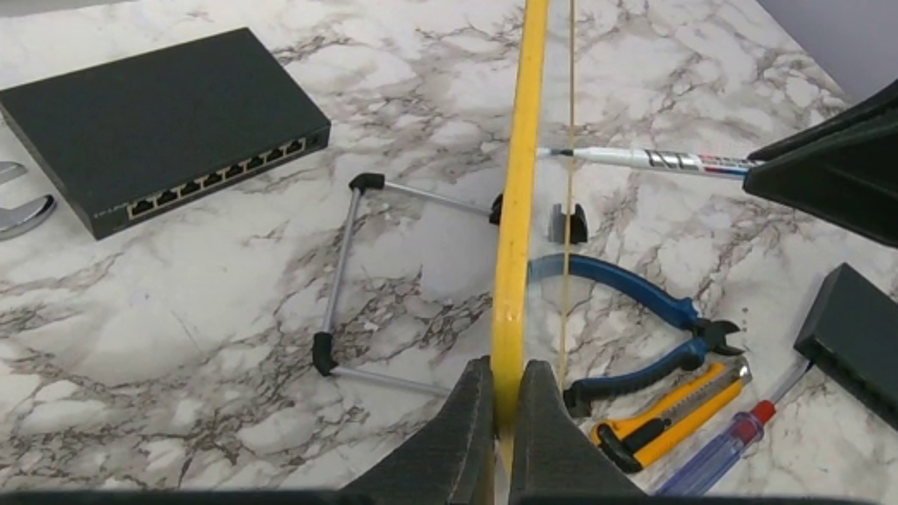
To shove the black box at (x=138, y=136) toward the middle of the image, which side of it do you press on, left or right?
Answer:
left
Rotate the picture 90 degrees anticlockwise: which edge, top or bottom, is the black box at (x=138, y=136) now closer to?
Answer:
bottom
